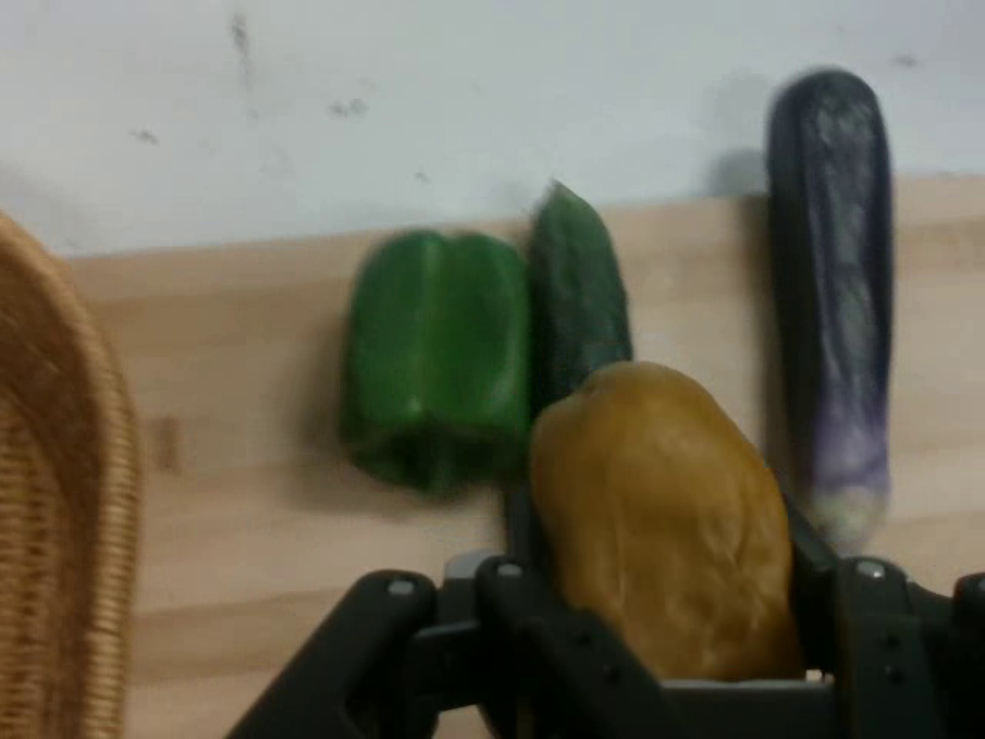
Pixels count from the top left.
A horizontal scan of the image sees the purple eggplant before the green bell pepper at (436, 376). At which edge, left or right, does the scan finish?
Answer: left
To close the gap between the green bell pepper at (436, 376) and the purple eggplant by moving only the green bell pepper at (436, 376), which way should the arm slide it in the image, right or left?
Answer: right
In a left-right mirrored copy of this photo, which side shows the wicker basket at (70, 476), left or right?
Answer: right
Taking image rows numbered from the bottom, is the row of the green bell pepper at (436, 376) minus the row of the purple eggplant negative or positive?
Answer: negative
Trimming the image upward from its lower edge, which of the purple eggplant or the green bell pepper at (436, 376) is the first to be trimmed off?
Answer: the green bell pepper
